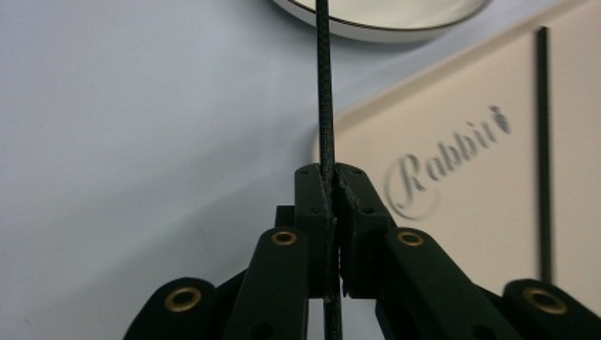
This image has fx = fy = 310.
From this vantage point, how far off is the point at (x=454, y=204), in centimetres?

about 16.6 cm

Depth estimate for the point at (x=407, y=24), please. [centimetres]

about 20.9 cm

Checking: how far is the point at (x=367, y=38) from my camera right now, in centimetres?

about 18.3 cm

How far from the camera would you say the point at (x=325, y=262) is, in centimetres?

about 7.5 cm

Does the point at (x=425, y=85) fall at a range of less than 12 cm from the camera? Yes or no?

no

